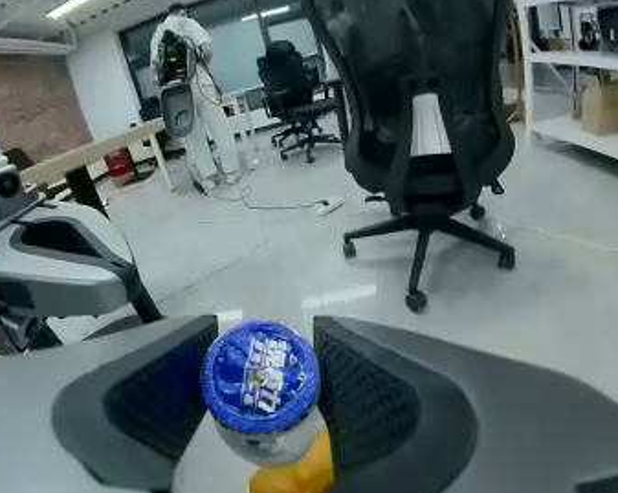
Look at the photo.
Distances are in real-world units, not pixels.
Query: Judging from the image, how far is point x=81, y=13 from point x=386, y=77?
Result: In the real scene, point x=81, y=13 and point x=386, y=77 are separated by 542.9 cm, point to point.
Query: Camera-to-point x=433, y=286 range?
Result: The z-distance from the camera to point x=433, y=286 is 104.3 cm.
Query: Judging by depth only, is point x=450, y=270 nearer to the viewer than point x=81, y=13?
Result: Yes.
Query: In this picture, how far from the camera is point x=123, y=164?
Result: The camera depth at point x=123, y=164 is 413.4 cm.
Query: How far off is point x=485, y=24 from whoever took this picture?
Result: The distance from the camera to point x=485, y=24 is 51.4 cm.
